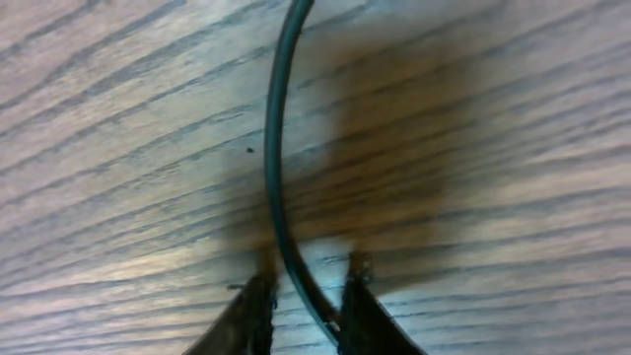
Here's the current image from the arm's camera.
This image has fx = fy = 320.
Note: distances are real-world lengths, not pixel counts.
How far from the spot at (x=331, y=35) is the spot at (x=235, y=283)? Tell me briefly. 0.077 m
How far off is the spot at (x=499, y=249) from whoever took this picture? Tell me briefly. Maybe 0.086 m.
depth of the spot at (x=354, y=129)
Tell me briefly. About 0.081 m.
